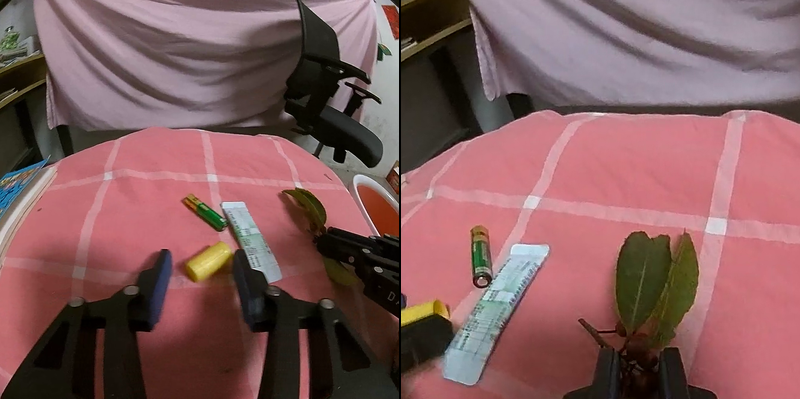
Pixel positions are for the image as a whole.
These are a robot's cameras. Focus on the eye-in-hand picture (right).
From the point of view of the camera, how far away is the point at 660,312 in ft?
0.386

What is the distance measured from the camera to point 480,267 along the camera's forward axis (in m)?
0.178

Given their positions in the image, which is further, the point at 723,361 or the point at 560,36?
the point at 560,36

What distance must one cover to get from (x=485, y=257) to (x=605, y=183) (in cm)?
7.6

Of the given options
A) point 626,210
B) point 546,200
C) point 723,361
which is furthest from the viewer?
point 546,200

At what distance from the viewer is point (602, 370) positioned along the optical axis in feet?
0.306

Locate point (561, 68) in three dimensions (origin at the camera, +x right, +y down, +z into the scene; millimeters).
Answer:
(-108, -352, 942)

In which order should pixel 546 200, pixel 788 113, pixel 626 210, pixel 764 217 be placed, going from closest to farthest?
pixel 764 217
pixel 626 210
pixel 546 200
pixel 788 113

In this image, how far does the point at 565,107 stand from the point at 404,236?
0.952 m

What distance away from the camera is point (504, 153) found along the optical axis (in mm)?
260

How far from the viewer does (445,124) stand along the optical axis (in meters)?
1.305

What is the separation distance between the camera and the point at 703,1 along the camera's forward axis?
28.74 inches

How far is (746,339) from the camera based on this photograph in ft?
0.379

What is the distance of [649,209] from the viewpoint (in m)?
0.183

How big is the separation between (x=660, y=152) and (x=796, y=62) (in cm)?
72.2

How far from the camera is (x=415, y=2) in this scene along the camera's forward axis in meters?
0.771

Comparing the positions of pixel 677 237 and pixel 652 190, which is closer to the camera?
pixel 677 237

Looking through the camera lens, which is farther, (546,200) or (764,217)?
(546,200)

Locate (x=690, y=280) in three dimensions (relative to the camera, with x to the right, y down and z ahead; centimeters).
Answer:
(3.3, 2.9, 13.1)

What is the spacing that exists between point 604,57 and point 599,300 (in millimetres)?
856

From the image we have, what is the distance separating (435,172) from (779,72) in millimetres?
772

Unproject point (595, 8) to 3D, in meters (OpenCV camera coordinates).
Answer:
(-0.022, -0.475, 0.830)

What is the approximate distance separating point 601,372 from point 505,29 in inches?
39.07
